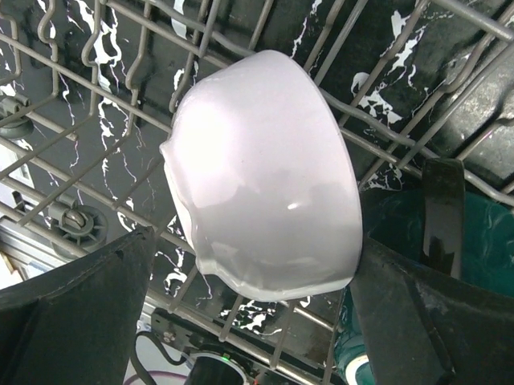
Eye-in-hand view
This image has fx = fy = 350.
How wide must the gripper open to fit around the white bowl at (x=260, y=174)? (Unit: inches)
2.5 inches.
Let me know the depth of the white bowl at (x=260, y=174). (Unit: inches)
4.3 inches.
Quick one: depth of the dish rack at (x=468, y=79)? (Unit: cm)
14.8 centimetres.
